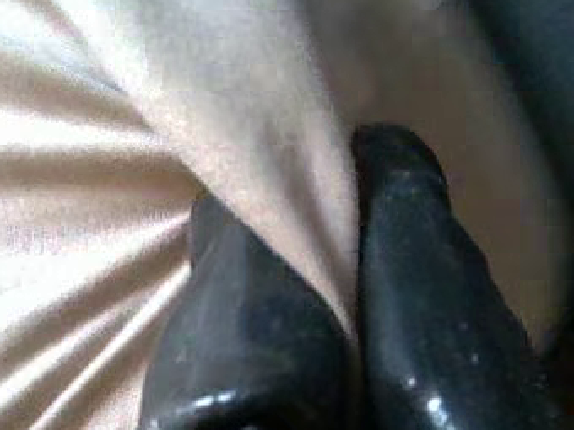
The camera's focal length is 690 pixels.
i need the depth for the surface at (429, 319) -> 5.6 cm
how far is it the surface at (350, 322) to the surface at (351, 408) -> 0.7 cm
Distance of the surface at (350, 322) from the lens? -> 5.9 cm
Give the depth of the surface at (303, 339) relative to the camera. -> 5.6 cm
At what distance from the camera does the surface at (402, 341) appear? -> 5.6 cm
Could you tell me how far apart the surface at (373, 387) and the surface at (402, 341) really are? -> 0.5 cm
